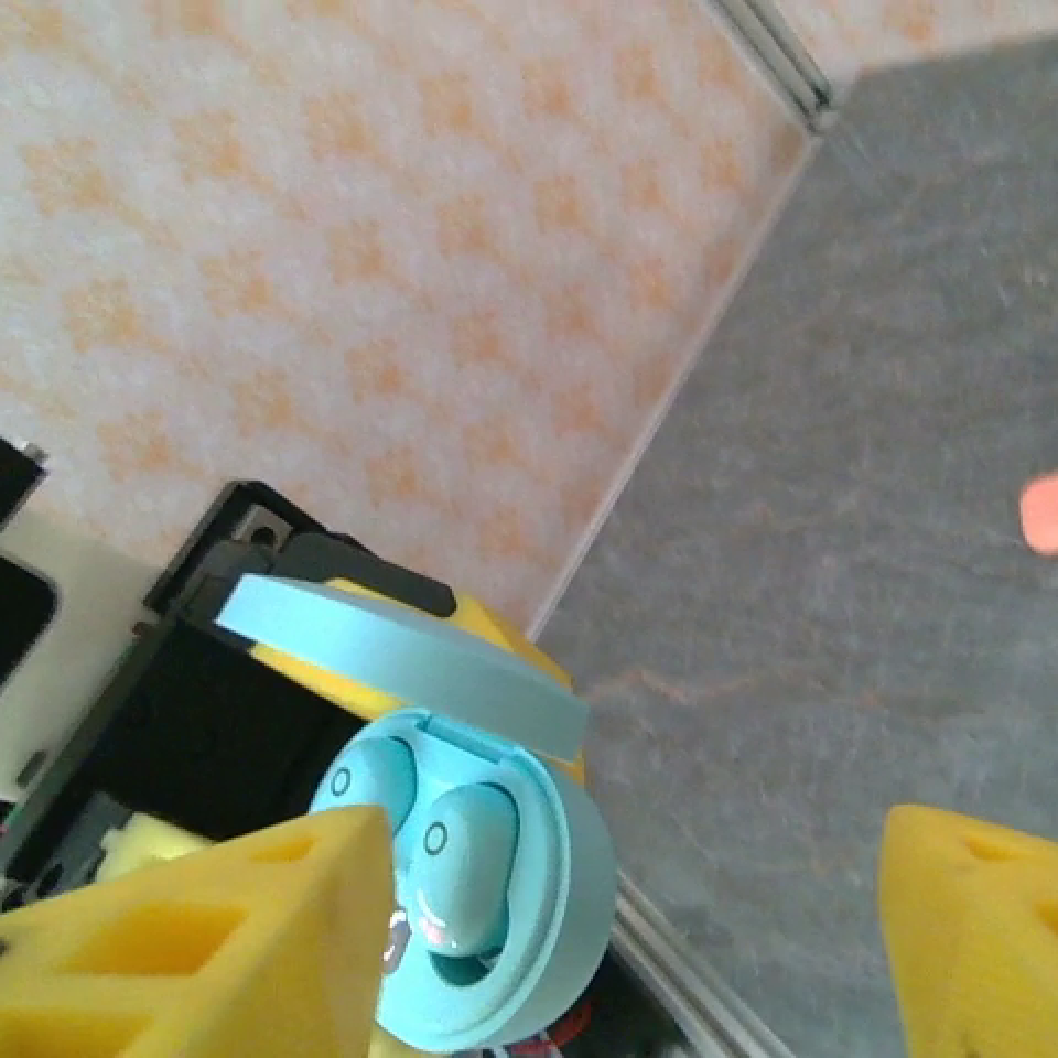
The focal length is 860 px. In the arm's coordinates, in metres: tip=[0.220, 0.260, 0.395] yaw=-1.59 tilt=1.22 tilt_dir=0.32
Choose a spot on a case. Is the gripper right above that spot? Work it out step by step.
Case: at (483, 882)
Spot straight below the gripper: right of the image
Gap right in the image: about -0.030 m
Gap up in the image: about 0.001 m
Image right, in the arm's axes = (cos(yaw), sin(yaw)) = (cos(-1.59), sin(-1.59)) = (-0.019, -1.000)
Image up, in the arm's axes = (-sin(yaw), cos(yaw)) = (1.000, -0.019)
Move = gap right * image right + gap up * image up = -0.030 * (-0.019, -1.000) + 0.001 * (1.000, -0.019) = (0.002, 0.030) m
New position = tip + move = (0.220, 0.260) + (0.002, 0.030) = (0.222, 0.290) m
Distance to move = sqrt(0.002^2 + 0.030^2) = 0.030 m
Lined up (within 0.02 m)? 0.030 >= 0.02, so no
